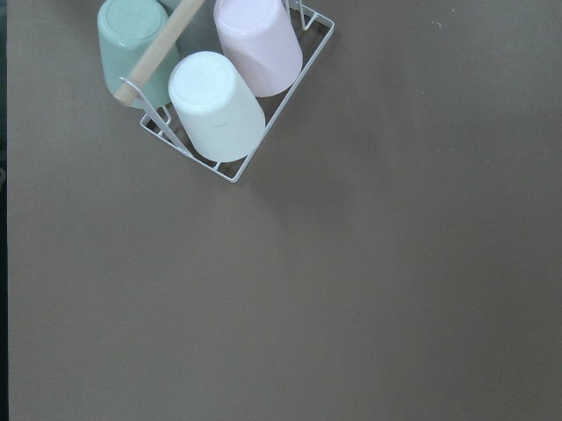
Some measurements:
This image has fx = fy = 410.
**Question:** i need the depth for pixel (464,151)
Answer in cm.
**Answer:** 47.3

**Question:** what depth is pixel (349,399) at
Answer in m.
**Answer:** 0.436

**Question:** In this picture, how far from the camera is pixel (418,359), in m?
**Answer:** 0.439

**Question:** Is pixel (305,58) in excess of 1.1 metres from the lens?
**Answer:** No.

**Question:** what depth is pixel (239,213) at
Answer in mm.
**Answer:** 472

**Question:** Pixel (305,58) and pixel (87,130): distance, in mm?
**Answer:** 278

